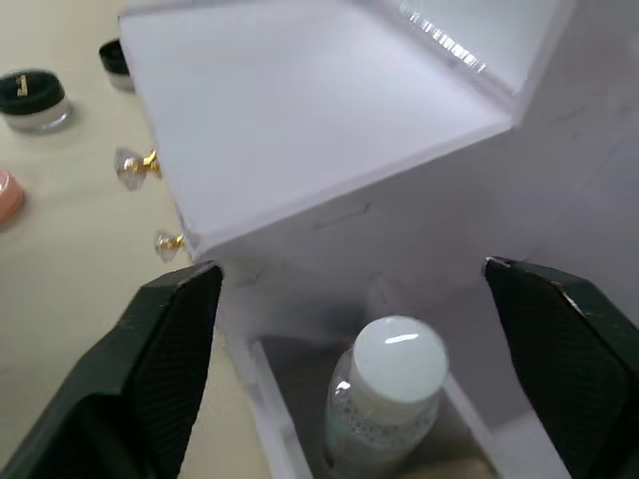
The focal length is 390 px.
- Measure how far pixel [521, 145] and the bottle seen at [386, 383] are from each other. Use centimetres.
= 9.2
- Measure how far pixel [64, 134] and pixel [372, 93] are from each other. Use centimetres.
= 28.4
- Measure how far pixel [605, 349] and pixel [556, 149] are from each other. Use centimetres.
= 10.1
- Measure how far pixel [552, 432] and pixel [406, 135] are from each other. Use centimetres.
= 9.2
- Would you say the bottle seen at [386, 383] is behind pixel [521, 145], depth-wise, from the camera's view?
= no
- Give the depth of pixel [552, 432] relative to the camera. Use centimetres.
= 7.4
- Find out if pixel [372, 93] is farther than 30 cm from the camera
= no
